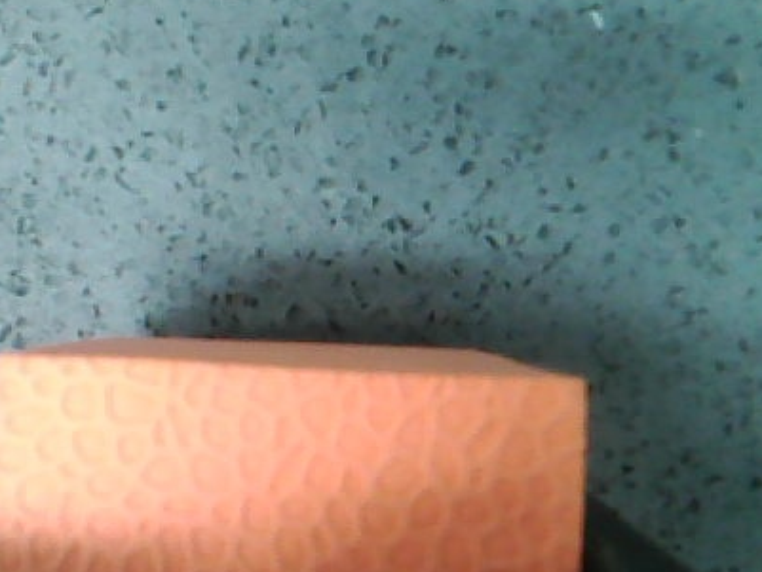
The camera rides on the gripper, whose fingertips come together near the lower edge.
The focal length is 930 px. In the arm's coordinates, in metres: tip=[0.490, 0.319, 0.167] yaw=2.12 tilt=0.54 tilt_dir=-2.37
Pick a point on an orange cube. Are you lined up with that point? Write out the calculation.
Orange cube: pixel (272, 552)
Going straight down, the gripper lands at: (287, 544)
Gap right in the picture ~ 0.001 m
Gap up in the picture ~ 0.002 m
Picture right, in the arm's axes = (cos(yaw), sin(yaw)) = (cos(2.12), sin(2.12)) = (-0.522, 0.853)
Picture up, in the arm's axes = (-sin(yaw), cos(yaw)) = (-0.853, -0.522)
Move = gap right * picture right + gap up * picture up = 0.001 * (-0.522, 0.853) + 0.002 * (-0.853, -0.522) = (-0.002, 0.000) m
Target = tip + move = (0.490, 0.319) + (-0.002, 0.000) = (0.488, 0.319) m
Length of the move = sqrt((-0.002)**2 + 0.000**2) = 0.002 m
Lined up (within 0.02 m)? 0.002 < 0.02, so yes
